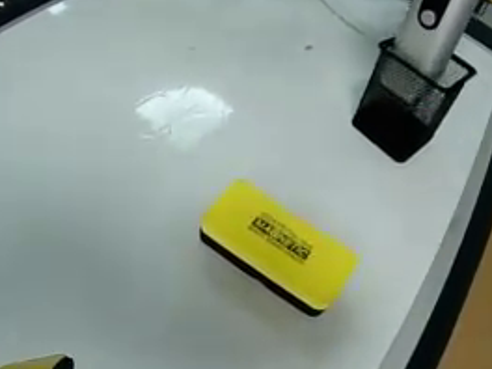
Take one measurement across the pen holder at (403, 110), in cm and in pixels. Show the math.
Actual size: about 7.7 cm
Edges: (373, 72), (442, 120)
Size in pixels = sqrt((442 - 373)^2 + (120 - 72)^2) = 84 px
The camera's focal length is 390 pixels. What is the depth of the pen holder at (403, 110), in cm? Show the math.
Distance = focal length * actual size / size in pixels = 390 * 7.7 / 84 = 35.8 cm
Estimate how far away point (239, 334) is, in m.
0.251
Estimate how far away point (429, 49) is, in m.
0.296
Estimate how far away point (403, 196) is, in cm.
35.7
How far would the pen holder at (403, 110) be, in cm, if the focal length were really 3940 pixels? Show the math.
Distance = focal length * actual size / size in pixels = 3940 * 7.7 / 84 = 361.2 cm
